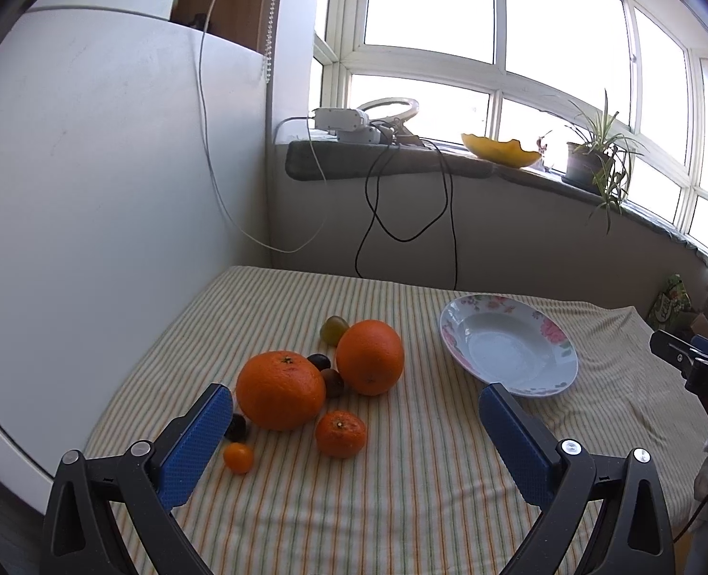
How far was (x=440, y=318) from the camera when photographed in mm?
321

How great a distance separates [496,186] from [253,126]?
49.2cm

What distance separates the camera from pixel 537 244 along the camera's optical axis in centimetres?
57.0

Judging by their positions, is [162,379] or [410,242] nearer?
[162,379]

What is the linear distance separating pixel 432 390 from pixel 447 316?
0.097 m

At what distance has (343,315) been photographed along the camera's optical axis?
0.374 metres

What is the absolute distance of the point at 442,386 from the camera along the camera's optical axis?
10.99 inches

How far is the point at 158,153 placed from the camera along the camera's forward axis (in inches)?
10.27

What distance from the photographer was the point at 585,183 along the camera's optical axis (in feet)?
1.665

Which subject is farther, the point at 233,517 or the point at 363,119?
the point at 363,119

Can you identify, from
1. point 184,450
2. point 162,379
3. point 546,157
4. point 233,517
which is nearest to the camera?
point 184,450

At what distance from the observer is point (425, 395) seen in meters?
0.269

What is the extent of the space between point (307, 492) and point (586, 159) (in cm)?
77.3

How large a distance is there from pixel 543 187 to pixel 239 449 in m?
0.682

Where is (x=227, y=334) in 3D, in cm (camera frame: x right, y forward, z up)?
(-15.3, 32.9, -5.5)

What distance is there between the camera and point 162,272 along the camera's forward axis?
312mm

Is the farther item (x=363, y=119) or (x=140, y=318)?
(x=363, y=119)

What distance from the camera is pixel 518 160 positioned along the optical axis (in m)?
0.503

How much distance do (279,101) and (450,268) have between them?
533 millimetres

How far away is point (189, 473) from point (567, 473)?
103 millimetres

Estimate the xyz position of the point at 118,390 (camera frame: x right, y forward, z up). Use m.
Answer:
(-0.259, 0.229, -0.108)

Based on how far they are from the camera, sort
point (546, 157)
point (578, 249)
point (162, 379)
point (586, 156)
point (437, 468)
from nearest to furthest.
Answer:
point (437, 468)
point (162, 379)
point (586, 156)
point (578, 249)
point (546, 157)

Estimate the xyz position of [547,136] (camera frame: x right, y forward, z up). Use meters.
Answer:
(0.904, 1.031, 0.727)
